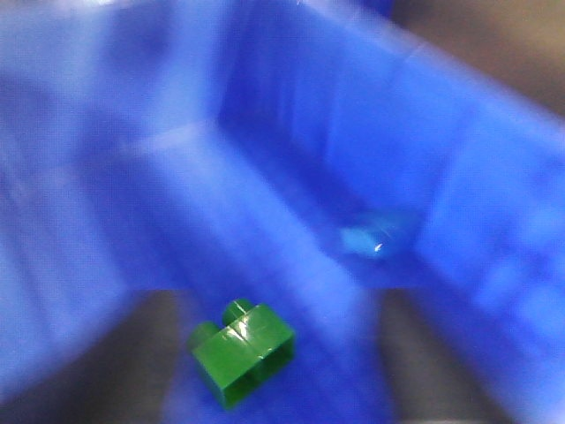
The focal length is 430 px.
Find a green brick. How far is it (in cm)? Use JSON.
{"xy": [243, 349], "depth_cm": 27.6}
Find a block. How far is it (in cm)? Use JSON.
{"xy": [375, 239], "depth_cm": 36.5}
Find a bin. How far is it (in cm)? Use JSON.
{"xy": [459, 169], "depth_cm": 30.8}
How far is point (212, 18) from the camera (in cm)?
44.1
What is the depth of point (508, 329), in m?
0.319
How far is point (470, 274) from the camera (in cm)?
33.9
